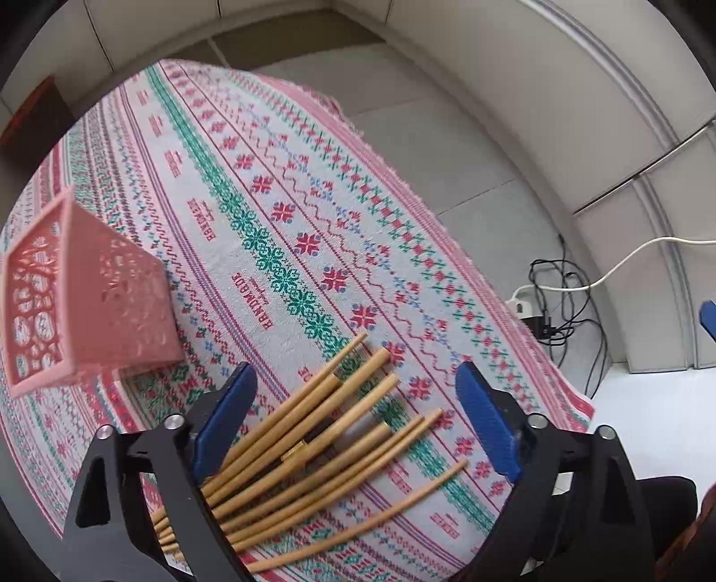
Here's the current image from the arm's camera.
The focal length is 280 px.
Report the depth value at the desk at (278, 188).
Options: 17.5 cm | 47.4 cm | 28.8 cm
17.5 cm
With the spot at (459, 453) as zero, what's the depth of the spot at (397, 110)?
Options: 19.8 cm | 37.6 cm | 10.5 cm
37.6 cm
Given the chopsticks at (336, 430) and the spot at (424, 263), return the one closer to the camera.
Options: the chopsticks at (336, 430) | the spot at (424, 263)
the chopsticks at (336, 430)
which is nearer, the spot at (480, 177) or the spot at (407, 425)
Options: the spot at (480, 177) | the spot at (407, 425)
the spot at (407, 425)
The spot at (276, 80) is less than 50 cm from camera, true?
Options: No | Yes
Yes
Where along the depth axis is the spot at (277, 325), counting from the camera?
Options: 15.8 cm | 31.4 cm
15.8 cm
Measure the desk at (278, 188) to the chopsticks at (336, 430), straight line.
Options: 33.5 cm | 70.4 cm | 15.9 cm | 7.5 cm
15.9 cm
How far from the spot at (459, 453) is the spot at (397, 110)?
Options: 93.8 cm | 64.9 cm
64.9 cm
